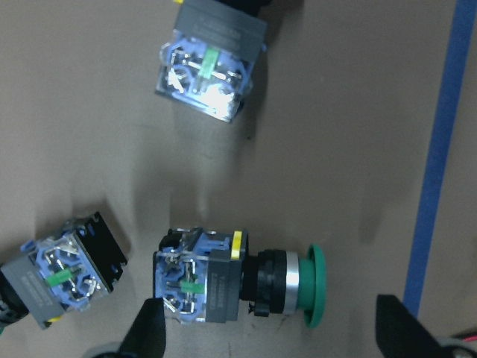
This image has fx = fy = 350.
What is the green button @ (238,280)'s position relative to the fingertips, in the tool frame? Answer in a sentence.
The TCP reaches the green button @ (238,280) after a tool-frame translation of 13 mm left, 13 mm up and 2 mm back.

